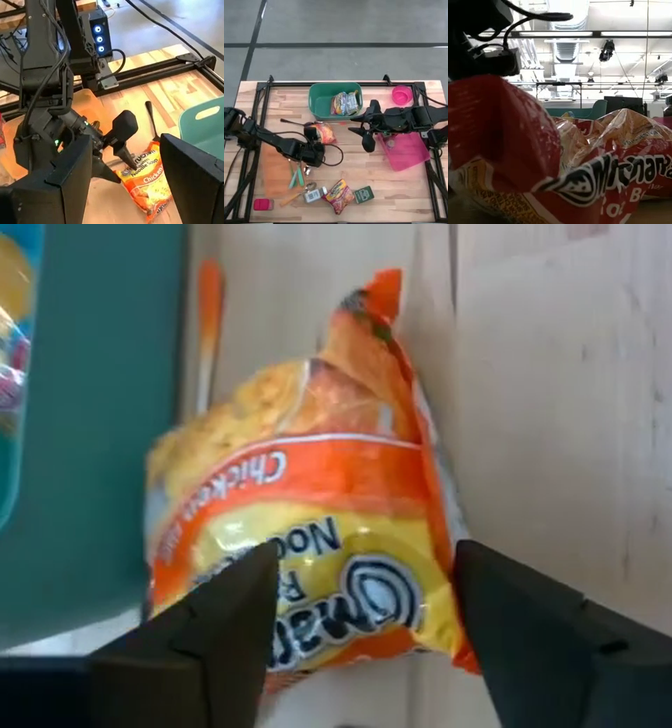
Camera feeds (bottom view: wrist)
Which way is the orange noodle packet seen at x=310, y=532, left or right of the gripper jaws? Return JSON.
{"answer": "left"}
